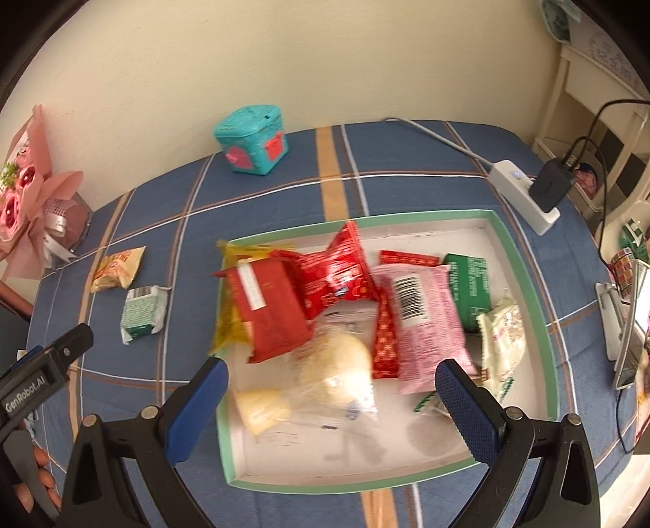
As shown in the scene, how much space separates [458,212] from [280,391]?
23.9 cm

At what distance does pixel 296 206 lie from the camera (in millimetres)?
280

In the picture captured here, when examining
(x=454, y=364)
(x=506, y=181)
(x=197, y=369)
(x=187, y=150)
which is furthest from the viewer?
(x=187, y=150)

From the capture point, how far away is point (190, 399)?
7.1 cm

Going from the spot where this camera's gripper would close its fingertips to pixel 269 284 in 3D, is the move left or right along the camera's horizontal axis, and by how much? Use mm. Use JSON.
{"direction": "left", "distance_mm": 41}

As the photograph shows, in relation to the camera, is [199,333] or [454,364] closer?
[454,364]

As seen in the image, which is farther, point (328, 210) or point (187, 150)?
point (187, 150)

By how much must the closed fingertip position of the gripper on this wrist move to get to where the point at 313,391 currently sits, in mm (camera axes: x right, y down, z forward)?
(-11, 34, 27)

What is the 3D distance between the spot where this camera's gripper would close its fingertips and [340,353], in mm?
38

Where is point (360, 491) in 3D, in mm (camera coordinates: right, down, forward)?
(22, 145, 132)

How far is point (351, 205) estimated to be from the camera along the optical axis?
27.2 cm

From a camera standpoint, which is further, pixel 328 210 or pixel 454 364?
pixel 328 210

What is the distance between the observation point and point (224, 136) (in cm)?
26.3

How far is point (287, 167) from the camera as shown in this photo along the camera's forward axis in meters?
0.322

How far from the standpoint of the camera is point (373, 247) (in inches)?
9.79

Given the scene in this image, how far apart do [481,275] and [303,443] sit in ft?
0.694

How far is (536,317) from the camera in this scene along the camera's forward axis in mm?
176

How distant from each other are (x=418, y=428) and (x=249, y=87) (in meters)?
0.483

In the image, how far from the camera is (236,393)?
166mm

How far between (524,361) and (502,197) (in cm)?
22.0

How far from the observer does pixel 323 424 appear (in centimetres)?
18.2

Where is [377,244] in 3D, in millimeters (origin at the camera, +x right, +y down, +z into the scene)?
(49, -42, 249)

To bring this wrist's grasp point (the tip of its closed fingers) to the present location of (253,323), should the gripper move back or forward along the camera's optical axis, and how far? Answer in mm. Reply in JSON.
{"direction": "forward", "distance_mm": 29}

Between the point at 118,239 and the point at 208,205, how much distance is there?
0.202 meters

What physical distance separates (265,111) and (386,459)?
40.8 centimetres

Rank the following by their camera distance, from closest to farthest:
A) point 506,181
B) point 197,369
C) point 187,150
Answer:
point 197,369 → point 506,181 → point 187,150

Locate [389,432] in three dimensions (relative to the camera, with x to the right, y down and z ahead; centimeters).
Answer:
(4.9, 11.9, 17.4)
